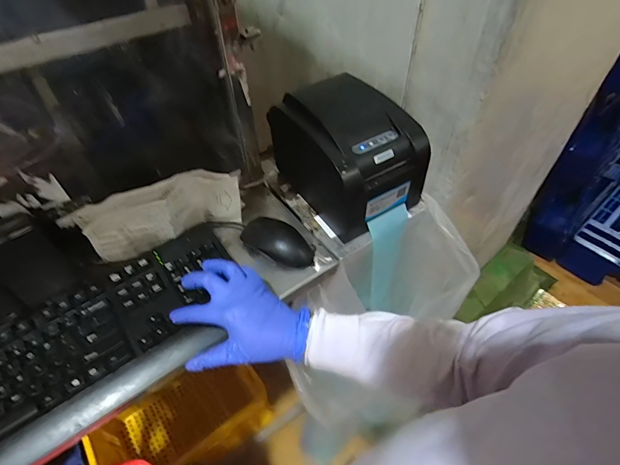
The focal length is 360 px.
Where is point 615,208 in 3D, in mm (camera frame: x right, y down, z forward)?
(1406, -113, 1692)

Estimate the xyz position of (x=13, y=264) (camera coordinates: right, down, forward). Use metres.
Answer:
(-0.339, 0.036, 0.409)

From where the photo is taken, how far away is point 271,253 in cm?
51.4

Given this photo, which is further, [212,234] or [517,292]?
[517,292]

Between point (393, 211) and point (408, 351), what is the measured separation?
23.3cm

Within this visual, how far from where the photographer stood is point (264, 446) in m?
1.269

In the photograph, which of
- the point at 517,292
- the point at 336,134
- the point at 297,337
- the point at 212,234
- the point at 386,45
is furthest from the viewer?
the point at 517,292

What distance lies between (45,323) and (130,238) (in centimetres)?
13.8

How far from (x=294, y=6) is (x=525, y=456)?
32.65 inches

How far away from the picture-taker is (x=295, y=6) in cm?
75.1

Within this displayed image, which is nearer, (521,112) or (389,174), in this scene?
(389,174)

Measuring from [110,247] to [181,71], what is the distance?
0.440 metres

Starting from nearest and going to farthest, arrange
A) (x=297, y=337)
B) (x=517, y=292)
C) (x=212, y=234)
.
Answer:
(x=297, y=337), (x=212, y=234), (x=517, y=292)

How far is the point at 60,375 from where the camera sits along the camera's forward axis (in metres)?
0.402

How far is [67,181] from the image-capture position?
0.430m

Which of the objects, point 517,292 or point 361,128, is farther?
point 517,292

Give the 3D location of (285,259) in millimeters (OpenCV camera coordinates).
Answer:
(-35, 38, 514)

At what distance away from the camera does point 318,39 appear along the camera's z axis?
29.72 inches

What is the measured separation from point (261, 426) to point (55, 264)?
1.089 meters

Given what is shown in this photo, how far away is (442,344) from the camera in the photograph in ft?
1.268

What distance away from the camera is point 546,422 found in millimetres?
199

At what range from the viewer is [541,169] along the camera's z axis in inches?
49.08

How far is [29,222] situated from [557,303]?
195.0 cm
